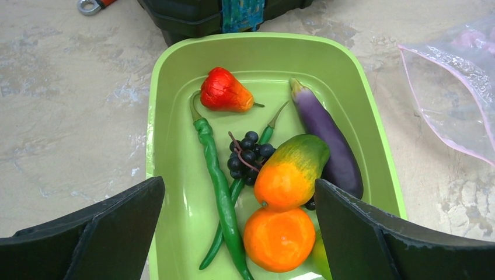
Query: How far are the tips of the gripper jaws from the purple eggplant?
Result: 8.6 in.
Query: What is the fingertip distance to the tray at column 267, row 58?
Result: 10.4 in.
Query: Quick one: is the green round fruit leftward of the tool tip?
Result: No.
